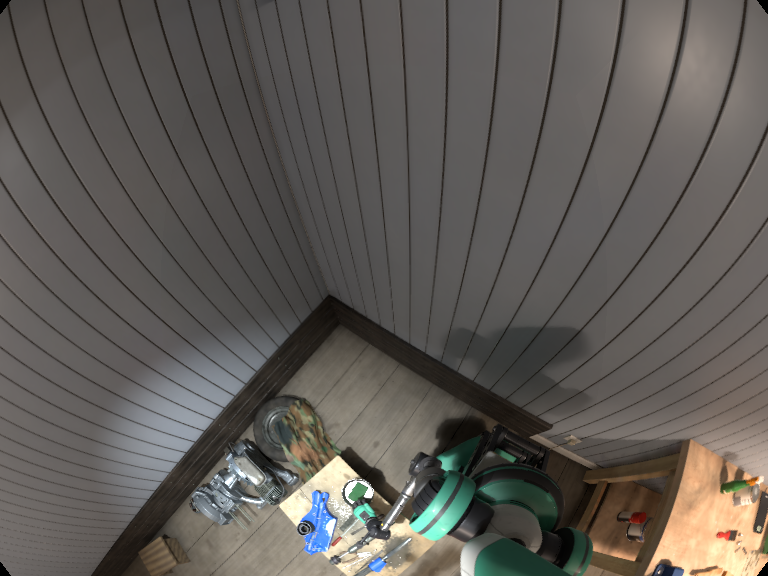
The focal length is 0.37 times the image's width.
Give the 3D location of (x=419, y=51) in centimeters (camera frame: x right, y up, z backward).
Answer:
(6.9, 46.2, -41.7)

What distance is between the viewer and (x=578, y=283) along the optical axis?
22.60 inches

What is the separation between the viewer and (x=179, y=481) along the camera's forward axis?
112.5 centimetres

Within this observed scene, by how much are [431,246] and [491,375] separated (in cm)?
70.8

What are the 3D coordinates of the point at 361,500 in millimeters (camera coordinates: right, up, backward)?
(-98, -923, -992)

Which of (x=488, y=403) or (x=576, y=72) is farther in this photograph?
(x=488, y=403)

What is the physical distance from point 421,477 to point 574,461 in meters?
1.35

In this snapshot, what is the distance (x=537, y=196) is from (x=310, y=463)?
1667 millimetres

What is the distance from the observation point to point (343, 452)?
1460mm

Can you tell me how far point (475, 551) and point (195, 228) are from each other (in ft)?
3.87

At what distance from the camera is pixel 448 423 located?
59.82 inches

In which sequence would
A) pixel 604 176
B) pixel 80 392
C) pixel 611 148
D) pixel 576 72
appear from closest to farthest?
1. pixel 576 72
2. pixel 611 148
3. pixel 604 176
4. pixel 80 392

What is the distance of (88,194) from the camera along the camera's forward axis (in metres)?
0.45

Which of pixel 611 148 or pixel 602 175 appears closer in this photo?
pixel 611 148

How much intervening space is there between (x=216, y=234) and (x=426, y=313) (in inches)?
34.63

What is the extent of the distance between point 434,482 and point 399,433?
3.347 feet

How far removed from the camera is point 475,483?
2.000ft

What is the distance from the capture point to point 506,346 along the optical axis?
3.120ft

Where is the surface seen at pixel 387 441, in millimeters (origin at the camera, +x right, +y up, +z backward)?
(20, -892, -1487)

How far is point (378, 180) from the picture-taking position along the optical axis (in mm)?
773

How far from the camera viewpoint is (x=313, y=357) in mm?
1841

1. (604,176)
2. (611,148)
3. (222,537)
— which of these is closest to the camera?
(611,148)
